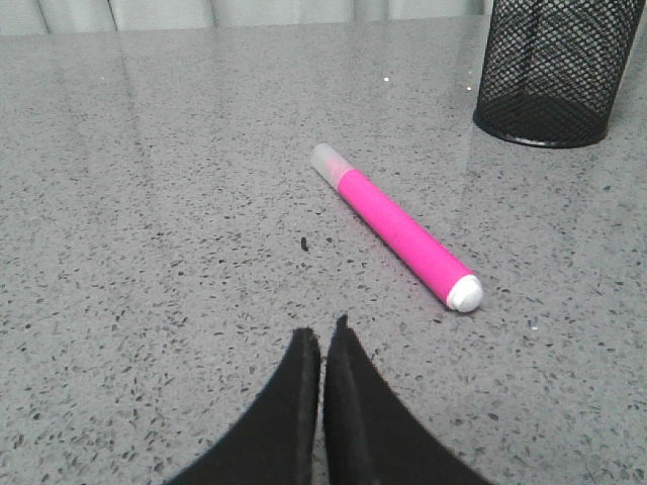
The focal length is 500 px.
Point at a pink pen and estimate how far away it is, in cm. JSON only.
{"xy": [437, 267], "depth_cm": 19.2}
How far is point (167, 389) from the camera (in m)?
0.163
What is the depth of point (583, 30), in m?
0.263
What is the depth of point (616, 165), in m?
0.279
